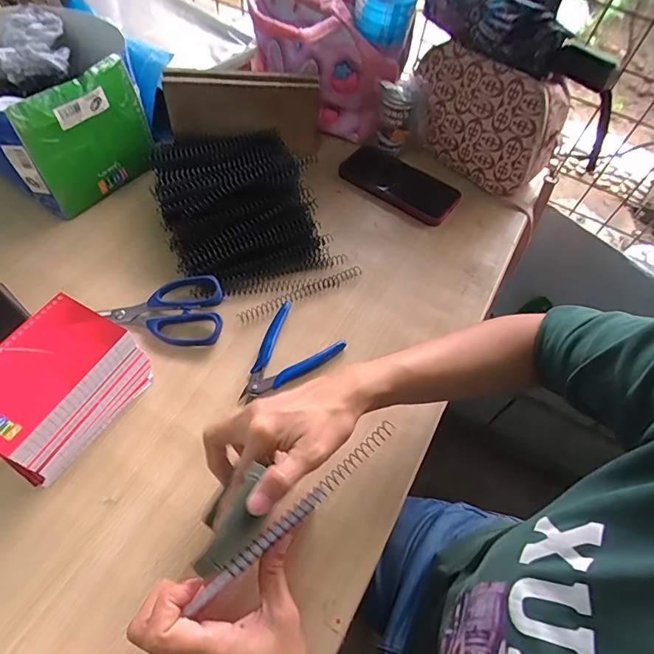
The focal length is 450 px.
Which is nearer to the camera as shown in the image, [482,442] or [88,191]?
[88,191]

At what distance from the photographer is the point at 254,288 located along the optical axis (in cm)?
51.9

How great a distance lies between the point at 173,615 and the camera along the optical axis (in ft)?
0.881

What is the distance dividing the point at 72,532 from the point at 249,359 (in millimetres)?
215

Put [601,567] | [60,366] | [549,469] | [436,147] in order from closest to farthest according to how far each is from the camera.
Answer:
1. [601,567]
2. [60,366]
3. [436,147]
4. [549,469]

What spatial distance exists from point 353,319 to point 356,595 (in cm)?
27.7

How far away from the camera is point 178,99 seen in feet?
1.869

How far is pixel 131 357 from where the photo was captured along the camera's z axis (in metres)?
0.418

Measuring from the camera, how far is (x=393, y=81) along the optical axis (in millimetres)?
618

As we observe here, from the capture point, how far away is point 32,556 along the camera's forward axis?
0.363 metres

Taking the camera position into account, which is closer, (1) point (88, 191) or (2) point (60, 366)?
(2) point (60, 366)

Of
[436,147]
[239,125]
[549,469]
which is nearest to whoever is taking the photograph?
[239,125]

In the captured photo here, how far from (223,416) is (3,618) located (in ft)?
0.724

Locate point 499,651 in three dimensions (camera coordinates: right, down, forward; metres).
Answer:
(0.089, 0.168, 0.231)

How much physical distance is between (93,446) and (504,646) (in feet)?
1.195

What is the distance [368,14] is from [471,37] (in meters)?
0.132

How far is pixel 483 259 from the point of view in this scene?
0.598 m

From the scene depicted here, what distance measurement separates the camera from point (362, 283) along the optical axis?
1.786ft

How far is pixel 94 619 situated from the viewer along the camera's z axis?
34.1 centimetres

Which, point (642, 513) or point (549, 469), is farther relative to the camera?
point (549, 469)

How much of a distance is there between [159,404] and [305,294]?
0.199 meters

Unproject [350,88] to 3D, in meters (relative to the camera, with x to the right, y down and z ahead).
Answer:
(0.032, -0.327, 0.612)

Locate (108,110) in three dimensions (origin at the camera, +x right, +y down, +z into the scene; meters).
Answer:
(-0.260, -0.258, 0.531)
